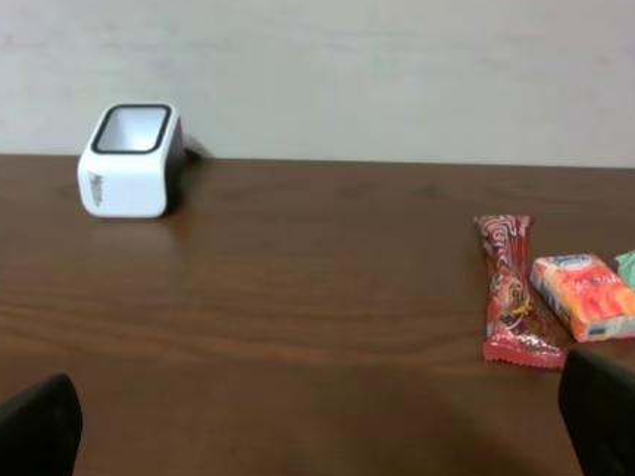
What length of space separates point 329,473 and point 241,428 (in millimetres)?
57

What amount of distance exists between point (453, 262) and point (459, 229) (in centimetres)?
6.0

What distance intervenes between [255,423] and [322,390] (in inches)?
1.87

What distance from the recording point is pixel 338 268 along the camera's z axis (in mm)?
415

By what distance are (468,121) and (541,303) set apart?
0.905 ft

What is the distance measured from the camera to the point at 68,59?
56.3cm

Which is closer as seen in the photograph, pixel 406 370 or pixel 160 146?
pixel 406 370

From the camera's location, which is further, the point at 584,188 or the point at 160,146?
the point at 584,188

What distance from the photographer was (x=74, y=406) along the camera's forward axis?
9.5 cm

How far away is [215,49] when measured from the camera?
0.55 m

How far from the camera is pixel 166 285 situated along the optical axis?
39.1 centimetres

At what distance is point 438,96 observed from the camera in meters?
0.56

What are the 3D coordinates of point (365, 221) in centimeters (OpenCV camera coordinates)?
(4.8, -1.7, 48.7)

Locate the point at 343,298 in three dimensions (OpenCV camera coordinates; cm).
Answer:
(2.0, 4.8, 38.0)

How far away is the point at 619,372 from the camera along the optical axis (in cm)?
8.2

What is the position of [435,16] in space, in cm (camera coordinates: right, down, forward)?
(12.9, -24.1, 51.7)

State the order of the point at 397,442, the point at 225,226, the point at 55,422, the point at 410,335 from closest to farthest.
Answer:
the point at 55,422 < the point at 397,442 < the point at 410,335 < the point at 225,226

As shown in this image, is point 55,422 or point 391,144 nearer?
point 55,422

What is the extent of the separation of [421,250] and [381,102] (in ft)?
0.71

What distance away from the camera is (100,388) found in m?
0.30

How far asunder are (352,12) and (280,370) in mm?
397

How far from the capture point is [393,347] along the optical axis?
0.34 metres

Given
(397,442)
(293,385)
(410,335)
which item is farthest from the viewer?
(410,335)
